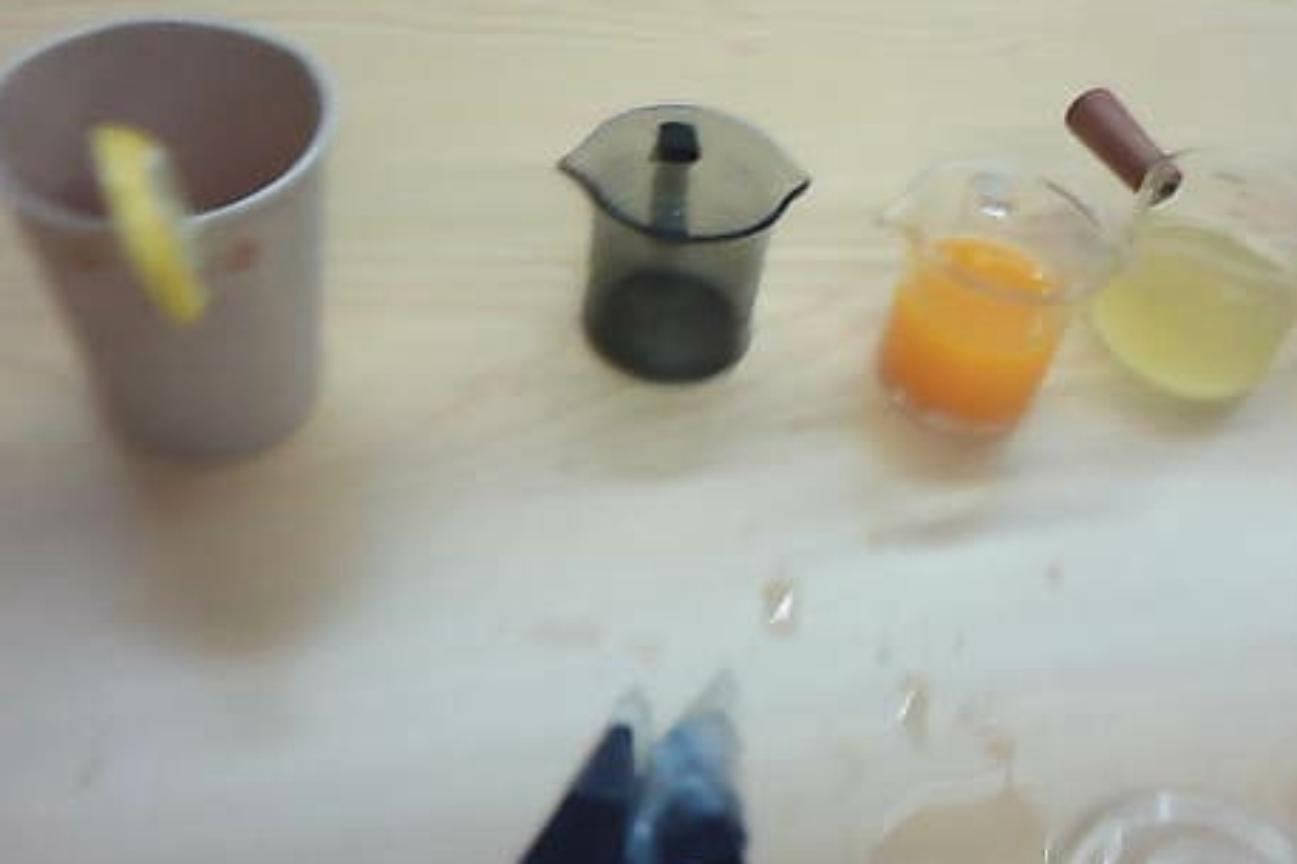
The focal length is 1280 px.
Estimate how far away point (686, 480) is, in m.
0.351
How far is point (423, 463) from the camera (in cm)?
34.1
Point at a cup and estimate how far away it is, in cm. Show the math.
Location: (233, 103)
Endpoints: (134, 442), (157, 18)
Size in pixels = √((157 - 134)² + (442 - 18)²) = 425 px
Actual size ≈ 10.5 cm
Distance = focal length · actual size / size in pixels = 1280 · 10.5 / 425 = 31.6 cm
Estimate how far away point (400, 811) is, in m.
0.276
